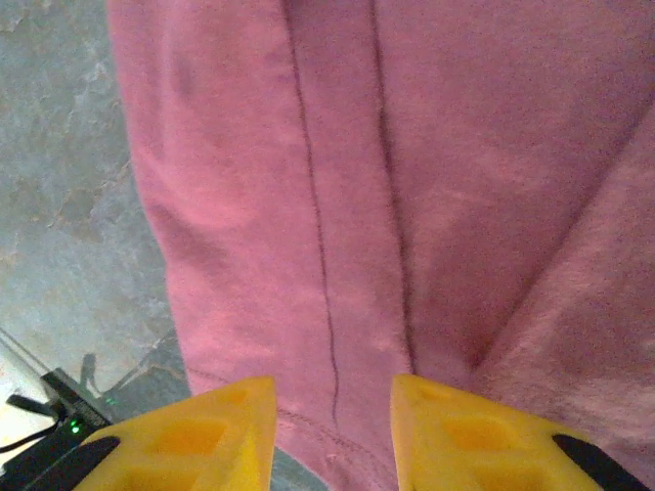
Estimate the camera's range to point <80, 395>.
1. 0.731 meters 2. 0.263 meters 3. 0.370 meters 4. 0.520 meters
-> 3
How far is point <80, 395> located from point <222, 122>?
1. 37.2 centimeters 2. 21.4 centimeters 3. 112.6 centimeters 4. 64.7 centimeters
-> 1
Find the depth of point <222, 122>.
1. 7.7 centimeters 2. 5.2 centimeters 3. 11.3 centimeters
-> 3
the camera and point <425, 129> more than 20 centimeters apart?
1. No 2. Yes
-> 1
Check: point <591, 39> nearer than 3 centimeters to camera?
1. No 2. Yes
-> 1
